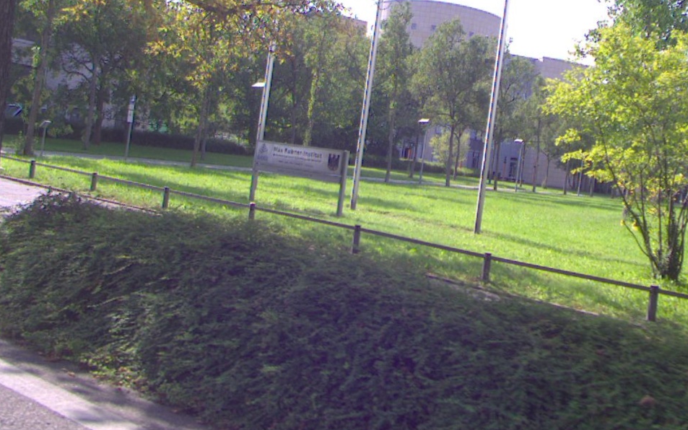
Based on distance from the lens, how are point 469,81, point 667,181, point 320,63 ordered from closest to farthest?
point 667,181 < point 320,63 < point 469,81

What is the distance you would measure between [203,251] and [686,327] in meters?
5.41

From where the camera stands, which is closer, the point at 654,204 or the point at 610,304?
the point at 610,304

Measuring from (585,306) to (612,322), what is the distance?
1.58ft

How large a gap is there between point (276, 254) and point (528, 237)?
35.0 ft

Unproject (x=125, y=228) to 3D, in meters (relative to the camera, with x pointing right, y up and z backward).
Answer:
(-1.86, -0.10, -6.31)

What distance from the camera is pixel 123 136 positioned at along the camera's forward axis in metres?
41.4

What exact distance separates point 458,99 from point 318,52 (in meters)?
12.2

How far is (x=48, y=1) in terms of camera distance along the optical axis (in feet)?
69.8

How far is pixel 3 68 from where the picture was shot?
27.7ft

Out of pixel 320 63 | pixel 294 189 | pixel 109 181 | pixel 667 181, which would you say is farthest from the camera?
pixel 320 63

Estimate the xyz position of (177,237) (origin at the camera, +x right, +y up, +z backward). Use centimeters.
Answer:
(-133, -17, -591)

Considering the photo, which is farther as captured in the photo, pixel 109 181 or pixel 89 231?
pixel 109 181

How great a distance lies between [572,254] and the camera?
13.5m

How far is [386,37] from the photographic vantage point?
34.1 m

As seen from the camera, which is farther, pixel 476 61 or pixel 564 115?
pixel 476 61

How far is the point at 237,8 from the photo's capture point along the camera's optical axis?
12.7 metres

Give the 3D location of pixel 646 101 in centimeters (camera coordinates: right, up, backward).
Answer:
(429, 155, -971)

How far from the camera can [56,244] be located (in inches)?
244

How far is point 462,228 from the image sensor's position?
16236mm

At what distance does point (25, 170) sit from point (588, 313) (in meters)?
12.9

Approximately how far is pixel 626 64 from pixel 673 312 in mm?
3737

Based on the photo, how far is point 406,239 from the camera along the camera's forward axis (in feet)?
40.3
